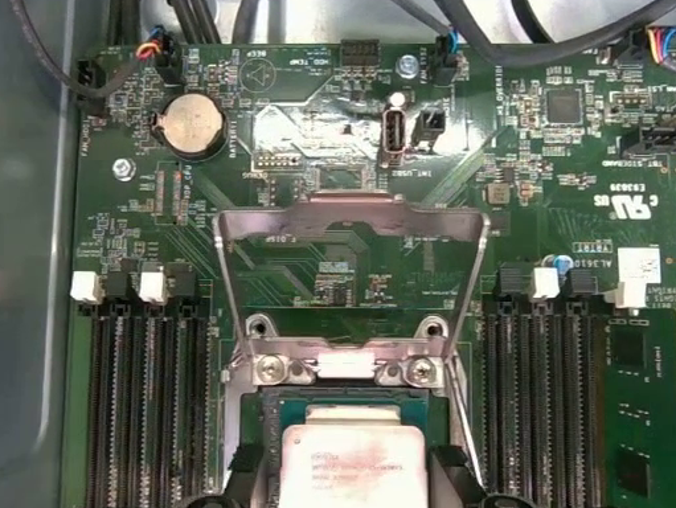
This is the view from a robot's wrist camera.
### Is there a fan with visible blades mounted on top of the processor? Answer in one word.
No

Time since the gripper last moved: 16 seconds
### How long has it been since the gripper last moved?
16 seconds

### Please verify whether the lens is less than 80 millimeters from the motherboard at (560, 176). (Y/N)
N

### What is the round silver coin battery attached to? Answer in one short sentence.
The coin battery is in a holder on the green circuit board.

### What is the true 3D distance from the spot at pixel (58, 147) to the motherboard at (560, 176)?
~163 millimeters

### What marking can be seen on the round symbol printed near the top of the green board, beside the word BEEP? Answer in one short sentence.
It is a circle with a simple speaker outline inside it.

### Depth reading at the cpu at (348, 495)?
~151 millimeters

